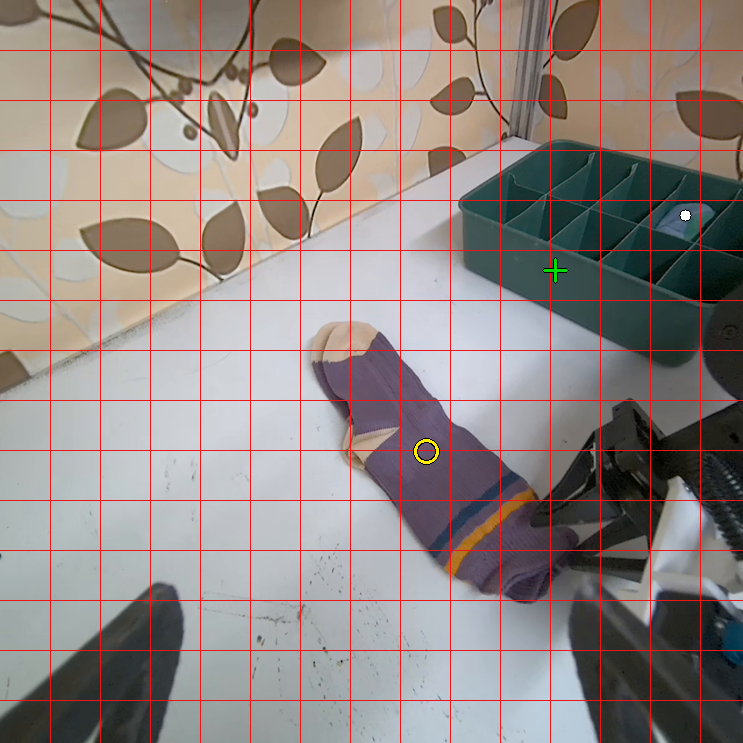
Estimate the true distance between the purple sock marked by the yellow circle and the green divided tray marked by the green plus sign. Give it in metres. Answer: around 0.238 metres
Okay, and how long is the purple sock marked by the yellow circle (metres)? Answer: around 0.322 metres
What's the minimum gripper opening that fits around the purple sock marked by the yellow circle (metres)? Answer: around 0.094 metres
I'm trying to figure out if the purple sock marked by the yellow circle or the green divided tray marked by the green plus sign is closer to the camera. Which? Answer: the purple sock
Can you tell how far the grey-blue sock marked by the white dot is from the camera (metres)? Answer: around 0.484 metres
